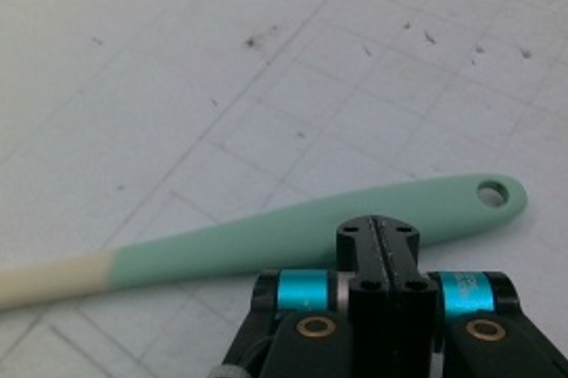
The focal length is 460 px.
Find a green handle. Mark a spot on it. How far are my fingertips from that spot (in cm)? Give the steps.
Where the fingertips would meet: pixel (368, 263), depth ≈ 11.4 cm
Green handle: pixel (282, 239), depth ≈ 10.4 cm
Forward = object depth - fingertip depth = 10.4 - 11.4 = -1.0 cm
Right of the fingertips ≈ -2.0 cm
Down from the fingertips ≈ -0.6 cm
Straight-line distance = sqrt(forward^2 + right^2 + down^2) = sqrt((-1.0)^2 + (-2.0)^2 + (-0.6)^2) = 2.3 cm
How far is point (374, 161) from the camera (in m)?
0.131
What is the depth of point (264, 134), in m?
0.138
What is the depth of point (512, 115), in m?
0.134
